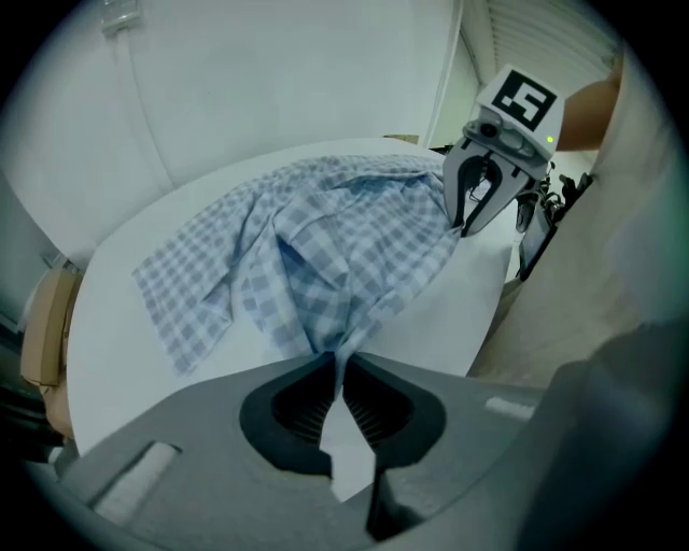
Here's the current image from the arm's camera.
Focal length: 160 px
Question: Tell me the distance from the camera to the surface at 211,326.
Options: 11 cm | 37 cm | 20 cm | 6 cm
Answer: 11 cm

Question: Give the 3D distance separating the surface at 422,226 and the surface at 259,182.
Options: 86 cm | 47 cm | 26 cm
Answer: 26 cm

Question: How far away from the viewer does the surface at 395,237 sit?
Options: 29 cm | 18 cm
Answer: 18 cm

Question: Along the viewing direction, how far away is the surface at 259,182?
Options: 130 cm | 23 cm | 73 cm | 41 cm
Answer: 23 cm

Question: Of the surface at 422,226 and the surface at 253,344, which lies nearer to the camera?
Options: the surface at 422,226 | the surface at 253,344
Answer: the surface at 253,344

